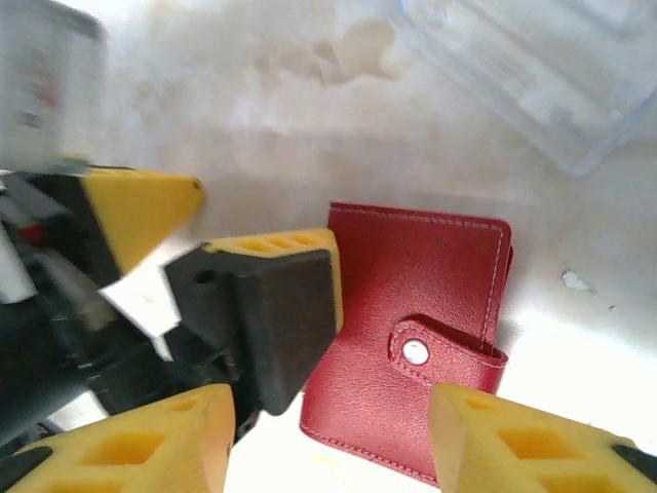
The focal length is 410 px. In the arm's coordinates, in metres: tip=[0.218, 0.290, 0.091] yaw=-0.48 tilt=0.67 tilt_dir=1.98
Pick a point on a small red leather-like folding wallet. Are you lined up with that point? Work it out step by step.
Small red leather-like folding wallet: pixel (425, 272)
Going straight down, the gripper lands at: (421, 339)
Offset right in the image ≈ 0.001 m
Offset up in the image ≈ 0.024 m
Image right, in the arm's axes = (cos(yaw), sin(yaw)) = (cos(-0.48), sin(-0.48)) = (0.887, -0.462)
Image up, in the arm's axes = (-sin(yaw), cos(yaw)) = (0.462, 0.887)
Move = offset right × image right + offset up × image up = 0.001 × (0.887, -0.462) + 0.024 × (0.462, 0.887) = (0.012, 0.021) m
Goal = tip + move = (0.218, 0.290) + (0.012, 0.021) = (0.230, 0.311) m
Distance to move = √(0.012² + 0.021²) = 0.024 m
Lined up (within 0.02 m)? 0.024 ≥ 0.02, so no
